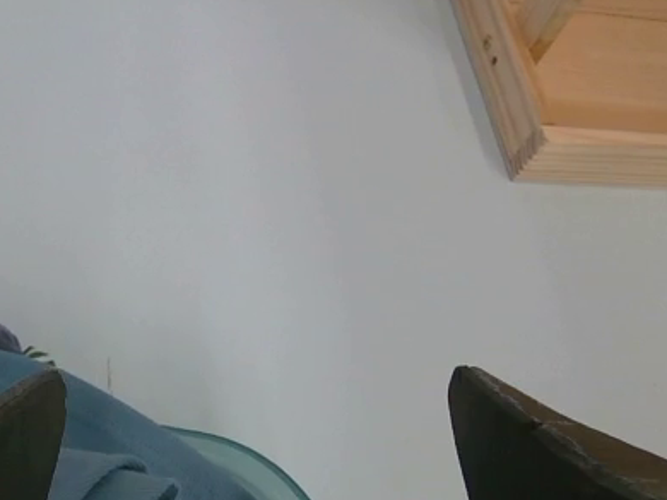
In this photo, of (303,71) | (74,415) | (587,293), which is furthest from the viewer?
(303,71)

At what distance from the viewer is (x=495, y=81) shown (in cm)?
60.7

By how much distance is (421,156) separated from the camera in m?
0.559

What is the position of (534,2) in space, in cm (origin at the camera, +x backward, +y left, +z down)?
(-59.3, -16.5, -20.4)

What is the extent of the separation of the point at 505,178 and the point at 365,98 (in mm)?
134

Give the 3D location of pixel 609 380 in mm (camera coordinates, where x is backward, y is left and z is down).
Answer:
(-492, -196, 94)

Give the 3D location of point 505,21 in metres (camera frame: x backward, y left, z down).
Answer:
(-0.610, -0.146, -0.195)

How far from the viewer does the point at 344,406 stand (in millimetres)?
421

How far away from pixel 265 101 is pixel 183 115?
70mm

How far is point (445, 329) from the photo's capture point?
0.474 metres

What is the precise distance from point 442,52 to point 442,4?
70mm

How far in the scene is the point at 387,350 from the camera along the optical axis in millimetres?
452

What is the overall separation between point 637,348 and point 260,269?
28.7 cm

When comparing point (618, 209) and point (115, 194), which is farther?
point (618, 209)

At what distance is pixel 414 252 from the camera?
503 mm

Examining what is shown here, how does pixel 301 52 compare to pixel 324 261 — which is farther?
pixel 301 52

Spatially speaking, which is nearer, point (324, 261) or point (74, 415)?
point (74, 415)

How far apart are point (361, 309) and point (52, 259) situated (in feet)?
0.684

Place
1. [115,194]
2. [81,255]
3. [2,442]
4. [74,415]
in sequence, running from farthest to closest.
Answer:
[115,194]
[81,255]
[74,415]
[2,442]

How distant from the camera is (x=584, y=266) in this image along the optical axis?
545 millimetres

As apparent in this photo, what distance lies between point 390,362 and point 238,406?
109mm

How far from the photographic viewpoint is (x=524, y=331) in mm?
493

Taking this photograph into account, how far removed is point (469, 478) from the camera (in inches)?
5.35
